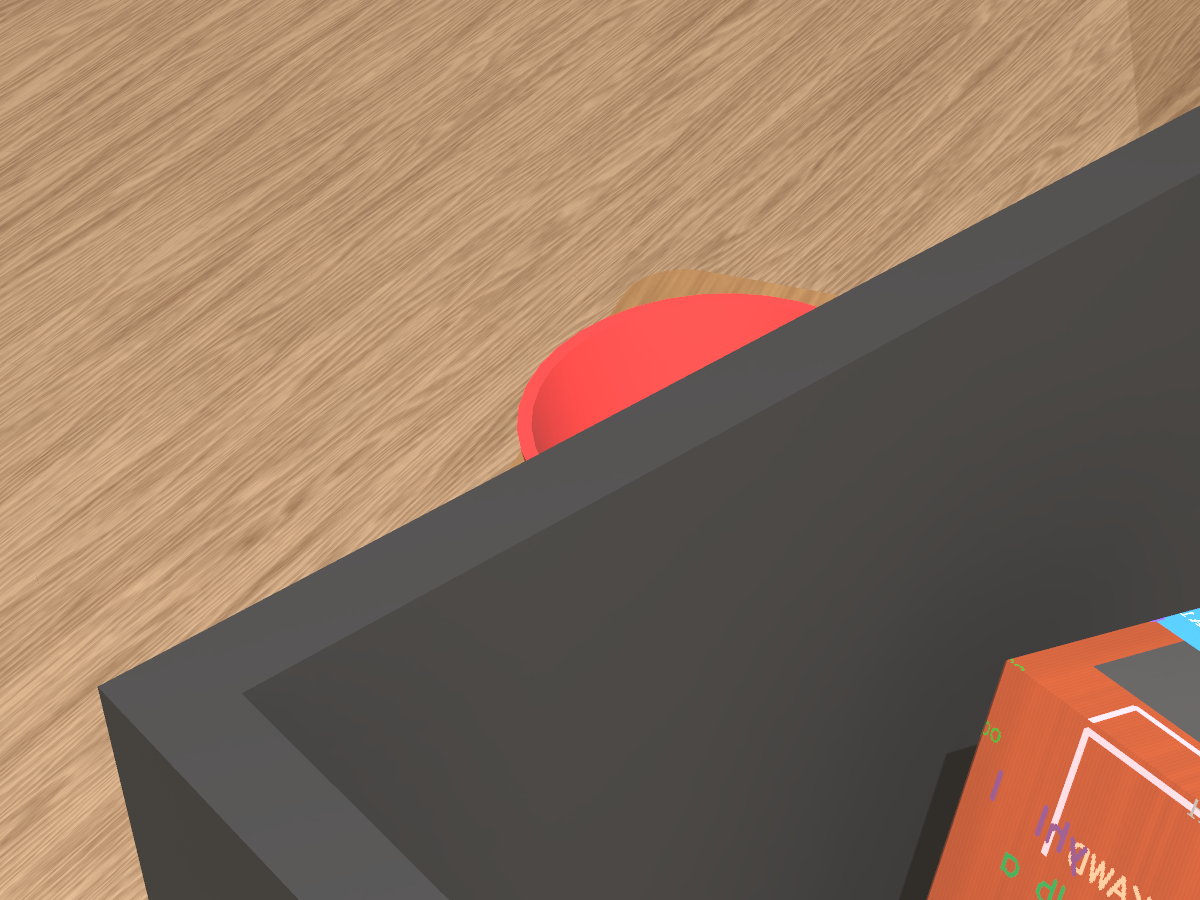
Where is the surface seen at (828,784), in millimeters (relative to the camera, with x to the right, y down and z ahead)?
(32, 47, 384)

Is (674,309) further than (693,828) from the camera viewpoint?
Yes

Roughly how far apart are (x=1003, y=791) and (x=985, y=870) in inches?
0.47

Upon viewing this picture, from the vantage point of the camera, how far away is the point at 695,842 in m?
0.370

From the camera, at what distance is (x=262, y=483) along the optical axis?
1.993 meters

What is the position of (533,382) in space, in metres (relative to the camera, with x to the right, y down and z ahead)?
(-0.014, -0.014, 0.575)

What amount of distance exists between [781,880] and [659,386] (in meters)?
0.227

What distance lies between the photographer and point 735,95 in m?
2.367

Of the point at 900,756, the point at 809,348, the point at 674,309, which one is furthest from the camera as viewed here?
the point at 674,309

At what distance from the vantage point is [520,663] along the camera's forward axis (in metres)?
0.329

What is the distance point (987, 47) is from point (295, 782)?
218.1cm

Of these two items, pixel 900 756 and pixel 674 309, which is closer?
pixel 900 756

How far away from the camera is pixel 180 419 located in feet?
6.751

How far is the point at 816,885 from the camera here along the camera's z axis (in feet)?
1.295

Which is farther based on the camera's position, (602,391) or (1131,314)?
(602,391)

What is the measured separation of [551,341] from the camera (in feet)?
6.912

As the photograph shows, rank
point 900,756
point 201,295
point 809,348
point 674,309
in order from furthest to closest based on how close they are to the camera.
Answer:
point 201,295, point 674,309, point 900,756, point 809,348

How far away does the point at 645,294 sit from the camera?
0.731m

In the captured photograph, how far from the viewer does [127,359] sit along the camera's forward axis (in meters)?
2.121

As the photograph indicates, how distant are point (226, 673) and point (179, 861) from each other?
2.2 cm

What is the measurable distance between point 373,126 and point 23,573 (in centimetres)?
60.2

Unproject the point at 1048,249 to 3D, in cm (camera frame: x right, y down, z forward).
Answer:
(5.8, -2.6, 35.7)

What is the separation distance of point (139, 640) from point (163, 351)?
330mm
